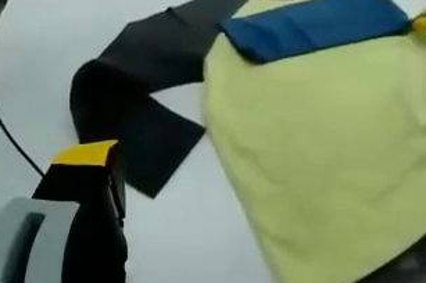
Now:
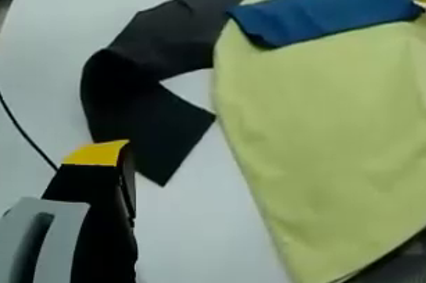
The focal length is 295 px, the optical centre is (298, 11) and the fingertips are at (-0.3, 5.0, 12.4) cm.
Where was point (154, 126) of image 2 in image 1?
[144, 138]
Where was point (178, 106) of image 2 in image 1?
[168, 118]
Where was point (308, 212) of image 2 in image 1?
[299, 227]
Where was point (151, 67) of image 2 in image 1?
[142, 79]
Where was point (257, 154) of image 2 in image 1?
[248, 168]
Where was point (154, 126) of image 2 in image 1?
[144, 139]
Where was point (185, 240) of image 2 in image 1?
[175, 252]
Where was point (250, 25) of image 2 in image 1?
[241, 39]
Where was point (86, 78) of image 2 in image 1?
[76, 88]
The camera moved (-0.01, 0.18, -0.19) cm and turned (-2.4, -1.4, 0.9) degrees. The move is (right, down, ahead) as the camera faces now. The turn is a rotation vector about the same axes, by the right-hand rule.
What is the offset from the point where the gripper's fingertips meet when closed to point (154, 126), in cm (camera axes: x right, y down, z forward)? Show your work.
Match in image 1: (144, 138)
Lens distortion: too large to triangulate
Depth ≈ 23.6 cm
Right of the camera ≈ -13.4 cm
Down from the camera ≈ 10.8 cm
Offset = (right, down, depth) − fingertips = (-13.4, 10.8, 23.6) − (-0.3, 5.0, 12.4) = (-13.1, 5.8, 11.2) cm
Between the fingers? no
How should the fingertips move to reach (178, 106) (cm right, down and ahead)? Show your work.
Match in image 1: (168, 118)
Lens distortion: too large to triangulate
Depth ≈ 26.0 cm
Right of the camera ≈ -11.7 cm
Down from the camera ≈ 9.3 cm
Offset = (right, down, depth) − fingertips = (-11.7, 9.3, 26.0) − (-0.3, 5.0, 12.4) = (-11.4, 4.3, 13.6) cm
Between the fingers? no
